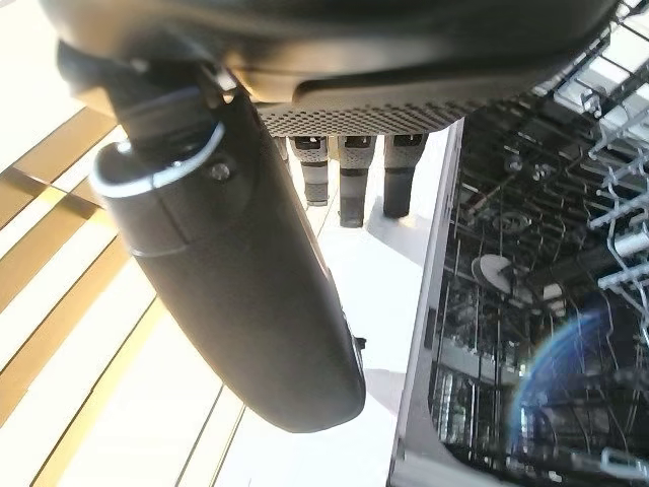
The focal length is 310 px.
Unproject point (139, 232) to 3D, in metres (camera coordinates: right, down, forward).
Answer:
(-0.033, -0.004, 0.055)

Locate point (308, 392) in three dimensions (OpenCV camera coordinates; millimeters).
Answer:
(-4, 37, 83)

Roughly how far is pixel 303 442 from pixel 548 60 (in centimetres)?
15.6

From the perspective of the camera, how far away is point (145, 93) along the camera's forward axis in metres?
0.046

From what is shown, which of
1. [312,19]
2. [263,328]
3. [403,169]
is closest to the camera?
[312,19]

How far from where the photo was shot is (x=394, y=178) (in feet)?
0.494

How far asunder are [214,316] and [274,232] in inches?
0.86

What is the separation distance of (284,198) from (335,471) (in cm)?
12.8

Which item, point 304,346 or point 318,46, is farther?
point 304,346

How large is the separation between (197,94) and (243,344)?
0.050 meters

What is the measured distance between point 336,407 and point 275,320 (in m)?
0.042

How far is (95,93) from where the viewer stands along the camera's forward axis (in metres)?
0.049

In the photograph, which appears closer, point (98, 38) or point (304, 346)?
point (98, 38)

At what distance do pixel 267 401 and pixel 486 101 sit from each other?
0.087 meters

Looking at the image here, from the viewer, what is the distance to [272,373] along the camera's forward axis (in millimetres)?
76

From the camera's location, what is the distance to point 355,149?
129 mm

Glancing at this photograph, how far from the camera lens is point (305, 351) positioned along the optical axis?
7.4 cm

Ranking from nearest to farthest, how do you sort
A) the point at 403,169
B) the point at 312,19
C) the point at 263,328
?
the point at 312,19 < the point at 263,328 < the point at 403,169

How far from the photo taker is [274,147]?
61 mm

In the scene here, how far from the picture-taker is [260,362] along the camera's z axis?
0.073 m

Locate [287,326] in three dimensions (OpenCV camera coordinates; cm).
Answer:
(-0.8, 1.6, 6.8)

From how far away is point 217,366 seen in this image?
7.5 cm

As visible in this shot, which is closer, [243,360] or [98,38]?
[98,38]
